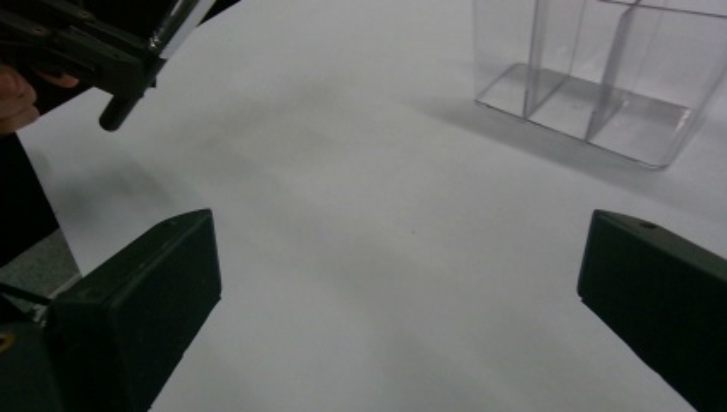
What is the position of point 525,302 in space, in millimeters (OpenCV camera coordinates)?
(80, 47, 181)

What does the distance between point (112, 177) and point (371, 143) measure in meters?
0.240

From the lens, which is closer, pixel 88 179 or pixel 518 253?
pixel 518 253

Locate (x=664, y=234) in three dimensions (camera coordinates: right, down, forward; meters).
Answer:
(0.065, 0.006, 0.079)

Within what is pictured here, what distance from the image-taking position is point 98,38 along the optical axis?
0.666 ft

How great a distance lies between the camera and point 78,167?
1.166 ft

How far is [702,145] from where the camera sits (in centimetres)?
20.9

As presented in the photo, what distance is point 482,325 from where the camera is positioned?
179 mm

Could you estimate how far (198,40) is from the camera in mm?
470

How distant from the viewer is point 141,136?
14.35 inches

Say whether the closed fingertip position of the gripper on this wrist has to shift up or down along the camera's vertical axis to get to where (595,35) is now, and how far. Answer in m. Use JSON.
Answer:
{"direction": "up", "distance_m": 0.092}

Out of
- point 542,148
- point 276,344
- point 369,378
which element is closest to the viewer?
point 369,378

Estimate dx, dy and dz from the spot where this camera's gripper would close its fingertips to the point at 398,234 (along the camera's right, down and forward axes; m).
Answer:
(0.013, 0.008, 0.110)

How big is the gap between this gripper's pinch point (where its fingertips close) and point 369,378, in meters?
0.098

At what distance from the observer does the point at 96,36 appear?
0.205m

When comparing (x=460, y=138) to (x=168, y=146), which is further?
(x=168, y=146)

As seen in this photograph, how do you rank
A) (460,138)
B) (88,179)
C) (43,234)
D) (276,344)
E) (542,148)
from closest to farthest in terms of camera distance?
(276,344) < (542,148) < (460,138) < (88,179) < (43,234)

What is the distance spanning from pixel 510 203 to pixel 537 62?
83mm

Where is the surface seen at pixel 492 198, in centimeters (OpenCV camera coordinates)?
(7.8, -0.5, 22.1)

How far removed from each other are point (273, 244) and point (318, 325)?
6.6 centimetres

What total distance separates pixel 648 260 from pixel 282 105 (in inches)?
12.14

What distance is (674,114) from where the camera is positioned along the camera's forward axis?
17.9 cm

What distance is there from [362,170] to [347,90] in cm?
10.1

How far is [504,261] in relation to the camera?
196mm

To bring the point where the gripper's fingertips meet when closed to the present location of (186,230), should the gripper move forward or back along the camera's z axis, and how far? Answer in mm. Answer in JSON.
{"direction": "back", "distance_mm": 33}

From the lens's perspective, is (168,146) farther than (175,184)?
Yes

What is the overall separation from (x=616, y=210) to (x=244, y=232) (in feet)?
0.735
